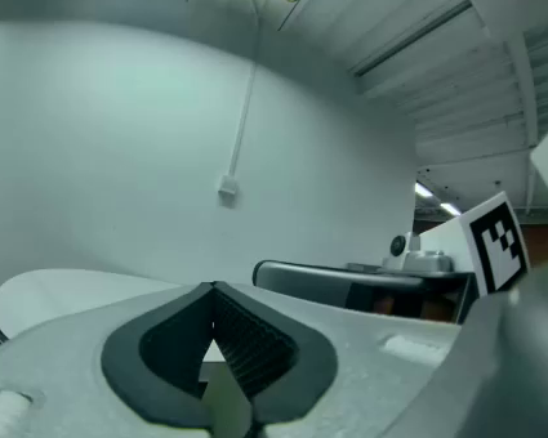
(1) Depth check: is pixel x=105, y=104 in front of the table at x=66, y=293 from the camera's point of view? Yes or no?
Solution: No.
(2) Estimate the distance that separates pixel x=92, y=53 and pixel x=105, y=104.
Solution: Roughly 38.5 centimeters in a straight line.
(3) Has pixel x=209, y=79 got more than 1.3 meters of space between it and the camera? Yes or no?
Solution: No.
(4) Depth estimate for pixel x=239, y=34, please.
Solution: Roughly 92.6 centimeters from the viewpoint.
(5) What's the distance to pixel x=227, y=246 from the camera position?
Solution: Estimated at 102.9 centimeters.
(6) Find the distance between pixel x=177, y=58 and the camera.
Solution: It's 77.2 centimeters away.
